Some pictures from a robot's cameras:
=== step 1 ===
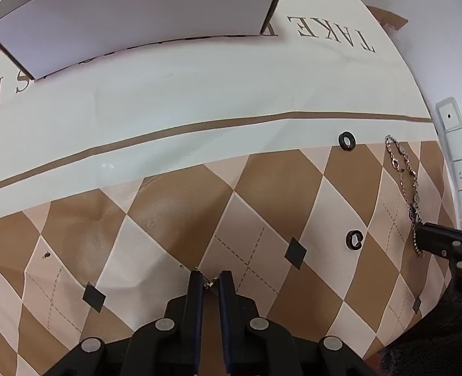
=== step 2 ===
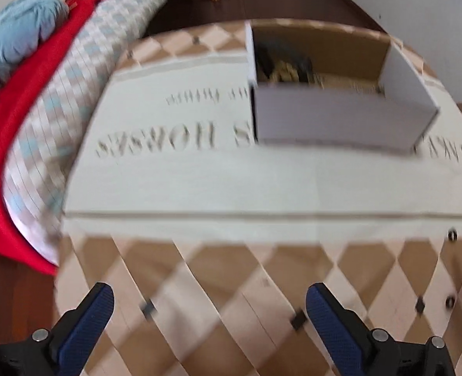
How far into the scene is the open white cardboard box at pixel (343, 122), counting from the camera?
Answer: From where the picture was taken, the open white cardboard box at pixel (343, 122) is about 18.9cm away.
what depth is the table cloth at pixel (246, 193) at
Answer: From the lens, the table cloth at pixel (246, 193) is about 20.6cm away.
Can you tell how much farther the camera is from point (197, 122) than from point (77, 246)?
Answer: With point (77, 246) set to zero depth, point (197, 122) sits at 5.1cm.
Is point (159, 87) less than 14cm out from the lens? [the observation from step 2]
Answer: nope
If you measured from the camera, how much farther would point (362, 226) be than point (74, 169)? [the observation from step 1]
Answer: The depth offset of point (362, 226) relative to point (74, 169) is 2.7cm.
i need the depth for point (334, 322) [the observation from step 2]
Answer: The camera sees point (334, 322) at a depth of 7.7cm.
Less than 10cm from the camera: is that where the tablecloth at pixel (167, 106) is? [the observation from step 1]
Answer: nope
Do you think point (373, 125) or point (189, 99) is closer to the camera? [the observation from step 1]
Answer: Of the two, point (373, 125) and point (189, 99), the one nearest the camera is point (189, 99).
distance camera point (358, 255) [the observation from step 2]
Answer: The camera depth at point (358, 255) is 17.1cm.
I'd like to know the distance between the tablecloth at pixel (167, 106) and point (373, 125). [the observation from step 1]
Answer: Taking depth into account, the tablecloth at pixel (167, 106) and point (373, 125) are 15.3cm apart.
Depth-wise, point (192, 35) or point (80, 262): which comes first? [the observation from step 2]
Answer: Between point (80, 262) and point (192, 35), the nearer to the camera turns out to be point (80, 262).
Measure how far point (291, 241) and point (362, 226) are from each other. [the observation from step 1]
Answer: As the crow flies, point (291, 241) to point (362, 226) is 5.7cm.
